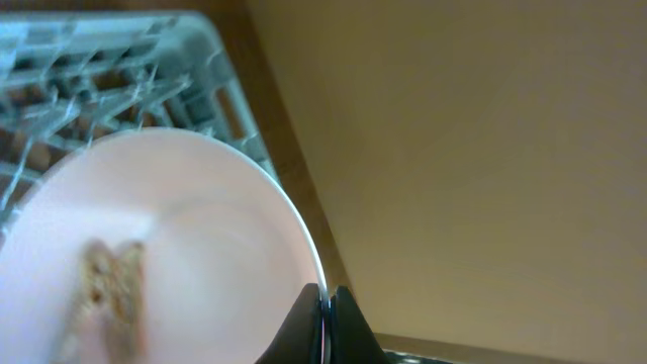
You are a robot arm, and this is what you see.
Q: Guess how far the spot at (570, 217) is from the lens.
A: The camera sees the spot at (570, 217) at a depth of 17.2 inches.
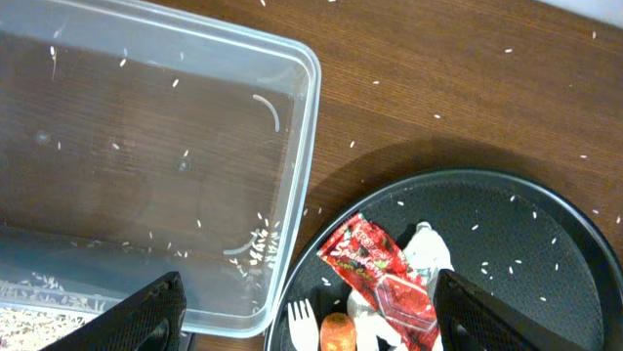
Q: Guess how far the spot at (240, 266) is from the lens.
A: The camera sees the spot at (240, 266) at a depth of 11.5 inches.
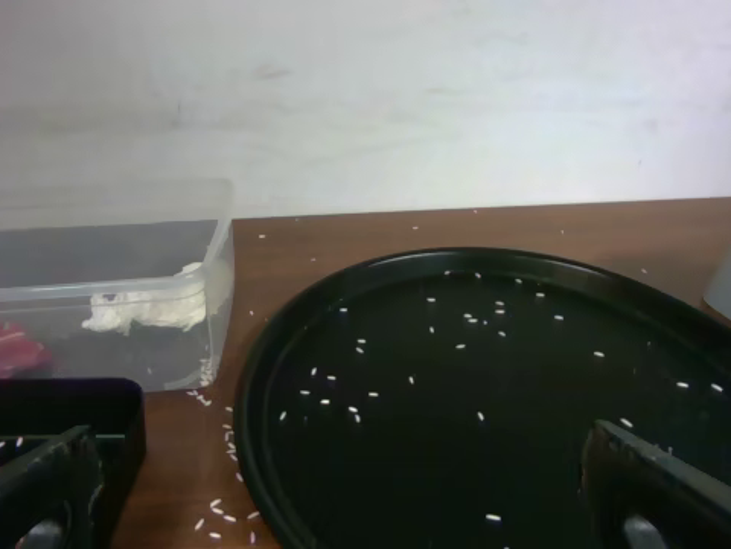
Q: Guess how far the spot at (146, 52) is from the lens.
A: The camera sees the spot at (146, 52) at a depth of 20.9 inches.
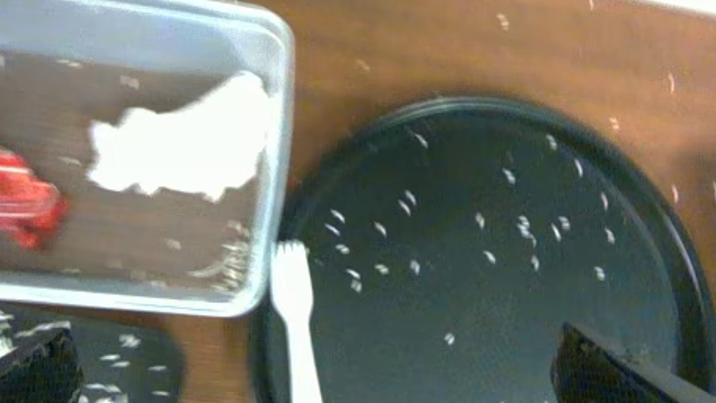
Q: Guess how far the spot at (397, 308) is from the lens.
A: The camera sees the spot at (397, 308) at a depth of 15.4 inches.
